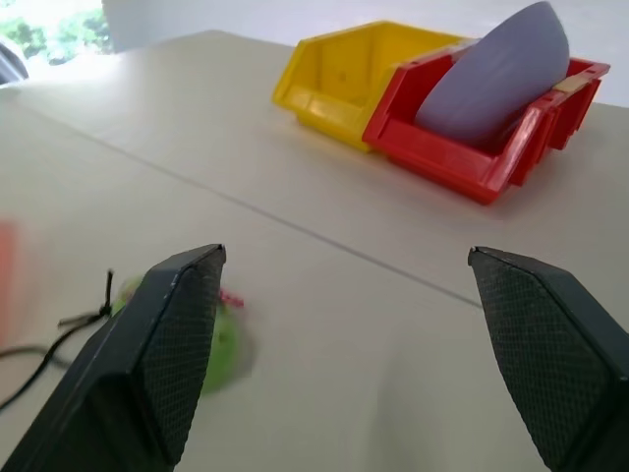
The yellow bin at column 359, row 75 is how far from the camera? In inches, please. -> It's roughly 18.8 inches from the lens.
From this vantage point, how far off is the spot at pixel column 536, row 377? In inches, please. -> Maybe 2.9 inches.
How much distance separates the camera from the spot at pixel column 157, row 455? In inches, please. -> About 2.6 inches.
Quick one: depth of the spot at pixel column 516, row 212? In inches, please. -> Approximately 11.4 inches.
Tell me the distance between the spot at pixel column 536, row 377 and the yellow bin at column 359, row 75. In inches, please. -> I'd say 18.2 inches.
Camera-to-spot at pixel column 412, row 33 range? In inches, please. -> Looks like 18.0 inches.
